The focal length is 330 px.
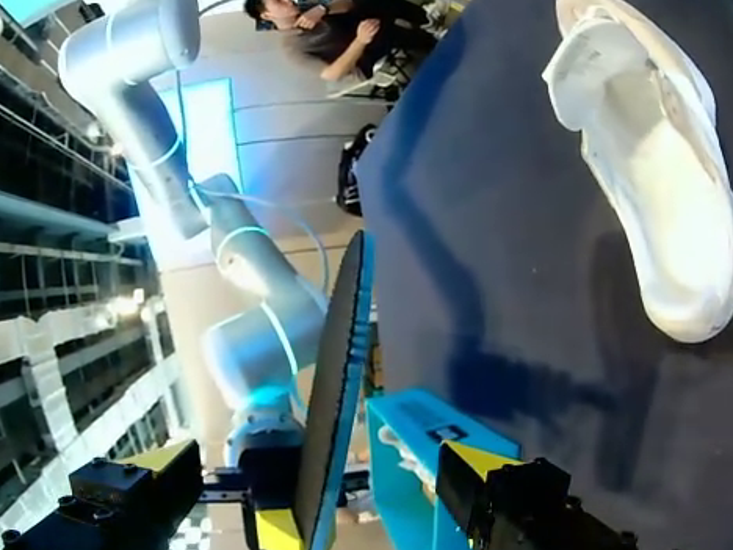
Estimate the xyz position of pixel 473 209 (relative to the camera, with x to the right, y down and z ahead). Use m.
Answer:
(0.166, -0.104, 0.487)

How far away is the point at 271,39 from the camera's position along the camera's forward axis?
194.5 centimetres

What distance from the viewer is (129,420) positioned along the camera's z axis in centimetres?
445.2

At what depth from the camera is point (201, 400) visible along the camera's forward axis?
7.512 feet

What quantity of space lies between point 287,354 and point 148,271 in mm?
7097

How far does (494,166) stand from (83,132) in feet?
21.71

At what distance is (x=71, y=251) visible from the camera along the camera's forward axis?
407.8cm

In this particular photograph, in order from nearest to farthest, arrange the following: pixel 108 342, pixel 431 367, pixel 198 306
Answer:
pixel 431 367
pixel 198 306
pixel 108 342

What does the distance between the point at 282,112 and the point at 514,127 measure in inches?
75.98

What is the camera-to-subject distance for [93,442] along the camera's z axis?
3.39 meters

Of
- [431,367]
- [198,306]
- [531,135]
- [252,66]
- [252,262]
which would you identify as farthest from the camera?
[198,306]

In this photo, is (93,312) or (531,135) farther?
(93,312)

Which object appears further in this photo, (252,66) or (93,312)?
(93,312)

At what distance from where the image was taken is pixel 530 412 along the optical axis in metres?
0.38

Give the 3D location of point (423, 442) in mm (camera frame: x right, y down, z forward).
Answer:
(95, 253, 459)

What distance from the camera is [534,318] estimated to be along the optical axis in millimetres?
378

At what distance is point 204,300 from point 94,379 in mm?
4423

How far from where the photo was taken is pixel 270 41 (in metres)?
1.94

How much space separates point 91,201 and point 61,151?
124.9 centimetres

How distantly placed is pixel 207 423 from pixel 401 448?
2.42 meters

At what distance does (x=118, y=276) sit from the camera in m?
5.37

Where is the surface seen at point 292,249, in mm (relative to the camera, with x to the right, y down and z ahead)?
(-518, -182, 2293)

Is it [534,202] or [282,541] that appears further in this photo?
[534,202]
